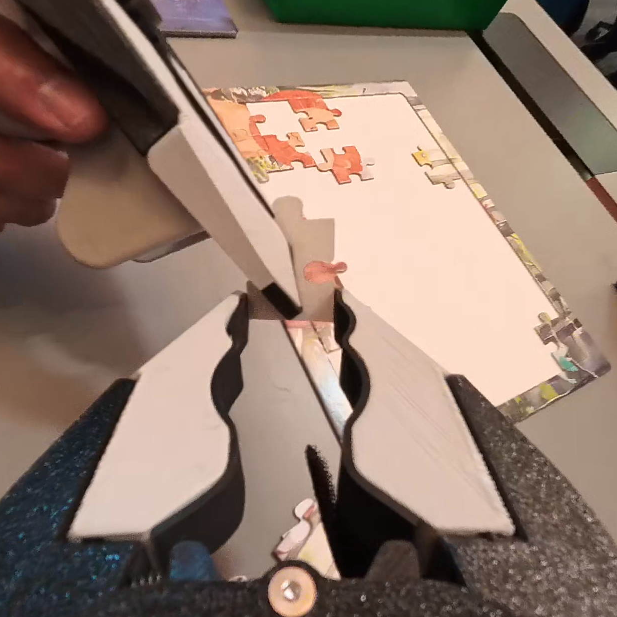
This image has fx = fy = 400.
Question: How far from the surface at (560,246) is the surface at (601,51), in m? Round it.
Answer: 2.59 metres

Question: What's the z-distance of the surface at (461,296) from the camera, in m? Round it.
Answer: 0.28 metres

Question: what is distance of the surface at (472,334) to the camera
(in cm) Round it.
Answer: 27 centimetres

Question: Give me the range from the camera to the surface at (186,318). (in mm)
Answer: 218 millimetres

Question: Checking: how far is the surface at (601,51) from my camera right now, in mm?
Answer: 2212 millimetres

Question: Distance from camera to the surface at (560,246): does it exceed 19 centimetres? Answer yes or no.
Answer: yes

